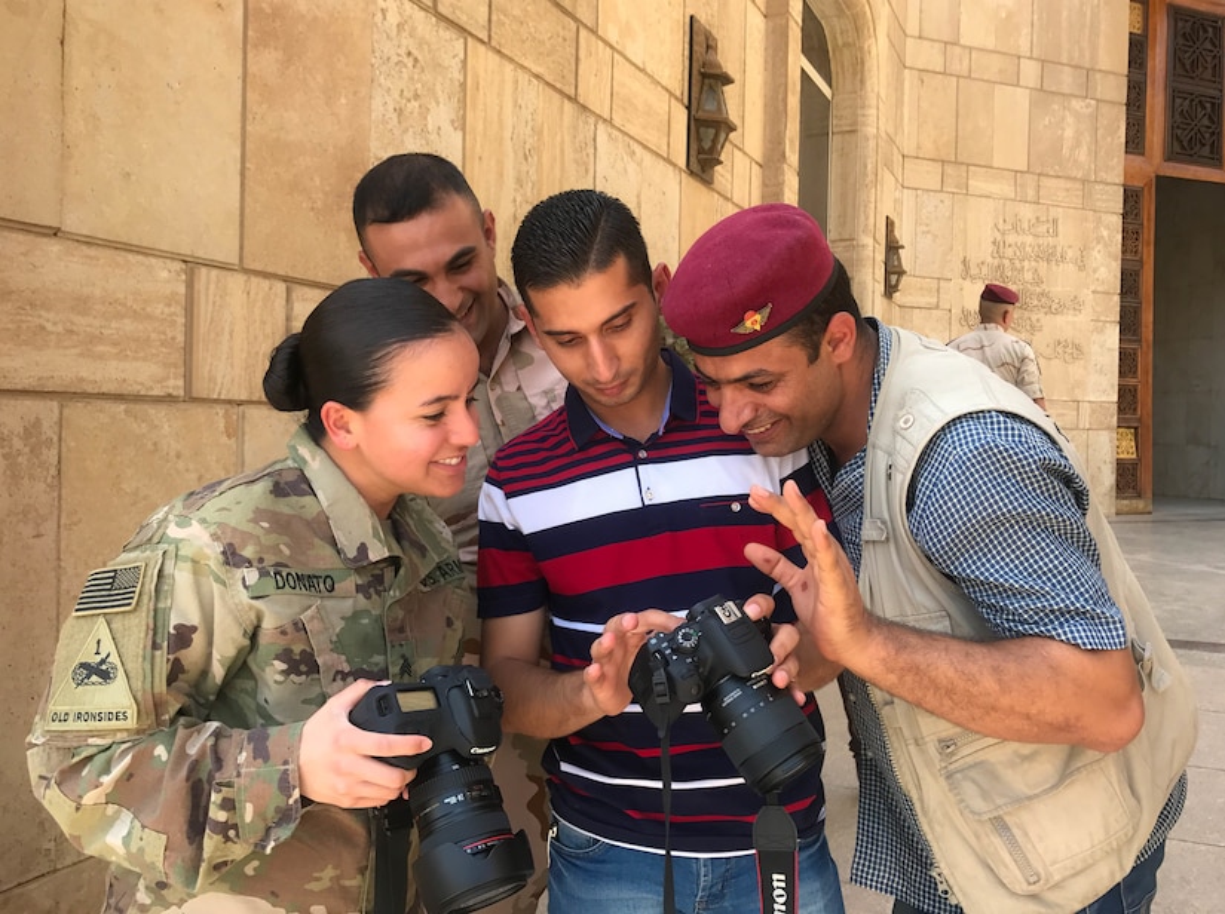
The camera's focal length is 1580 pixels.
1. How far are the red white and blue striped shirt @ column 634, row 560 and the dslr camera @ column 726, row 692 from each other?
a. 0.8 m
b. 0.4 m
c. 0.2 m
c
2. Measure how much further back the man in tan military uniform @ column 469, row 287 is relative to the camera lens @ column 762, row 732.
a. 0.3 m
b. 0.6 m
b
3. Report the depth value at the dslr camera @ column 726, row 692.
a. 1.5 m
b. 2.5 m
a
